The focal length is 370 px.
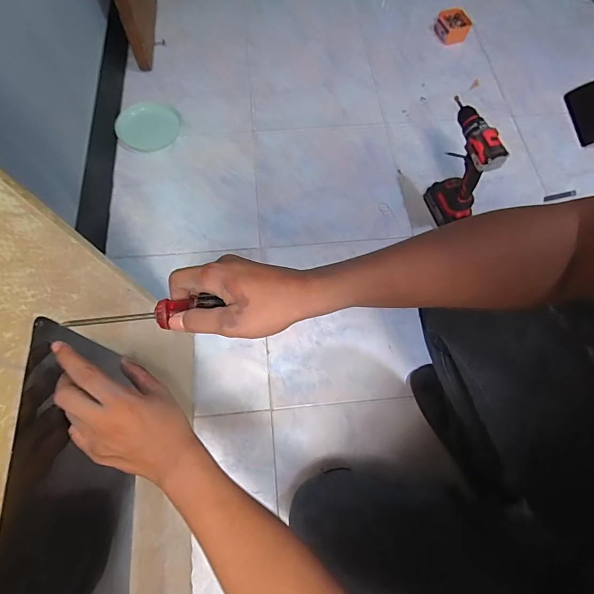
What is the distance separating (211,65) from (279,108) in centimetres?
31.6

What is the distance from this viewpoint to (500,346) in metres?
0.41

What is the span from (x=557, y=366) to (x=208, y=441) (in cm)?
65.2

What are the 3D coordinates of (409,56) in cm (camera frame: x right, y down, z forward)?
(41.4, -88.1, 134.1)

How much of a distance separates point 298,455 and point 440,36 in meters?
1.53

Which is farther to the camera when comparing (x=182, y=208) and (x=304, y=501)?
(x=182, y=208)

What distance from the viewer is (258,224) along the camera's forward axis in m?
0.99

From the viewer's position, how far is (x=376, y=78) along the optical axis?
1272 millimetres

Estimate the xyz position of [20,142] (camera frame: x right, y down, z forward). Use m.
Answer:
(-0.567, -0.316, 0.752)

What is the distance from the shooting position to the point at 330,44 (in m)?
1.40

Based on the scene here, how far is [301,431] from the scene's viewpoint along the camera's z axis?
2.563 ft

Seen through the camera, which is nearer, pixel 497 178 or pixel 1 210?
pixel 1 210

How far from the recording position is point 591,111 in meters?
1.20

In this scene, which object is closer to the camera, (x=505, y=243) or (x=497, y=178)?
(x=505, y=243)

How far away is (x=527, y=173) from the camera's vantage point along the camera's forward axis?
1071mm

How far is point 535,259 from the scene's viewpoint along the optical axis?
1.111 ft

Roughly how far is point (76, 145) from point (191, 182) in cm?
29.0

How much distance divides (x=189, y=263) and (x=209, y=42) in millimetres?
890

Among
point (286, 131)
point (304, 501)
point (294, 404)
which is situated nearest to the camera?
point (304, 501)

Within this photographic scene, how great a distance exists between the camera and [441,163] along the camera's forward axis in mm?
1107

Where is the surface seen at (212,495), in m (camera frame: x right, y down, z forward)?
(-0.085, 0.201, 0.370)

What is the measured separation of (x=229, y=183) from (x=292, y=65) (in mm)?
582

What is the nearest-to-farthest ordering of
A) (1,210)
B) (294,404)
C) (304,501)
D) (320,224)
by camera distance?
(1,210), (304,501), (294,404), (320,224)
